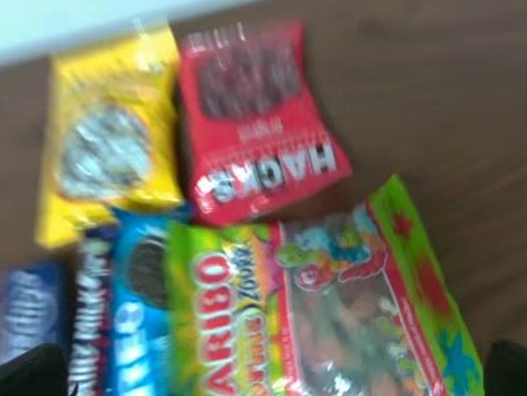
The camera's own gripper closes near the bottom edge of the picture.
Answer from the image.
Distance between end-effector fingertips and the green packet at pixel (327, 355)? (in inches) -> 6.1 in
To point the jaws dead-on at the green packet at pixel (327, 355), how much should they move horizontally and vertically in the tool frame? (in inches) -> right by 1.3 in and down by 3.9 in
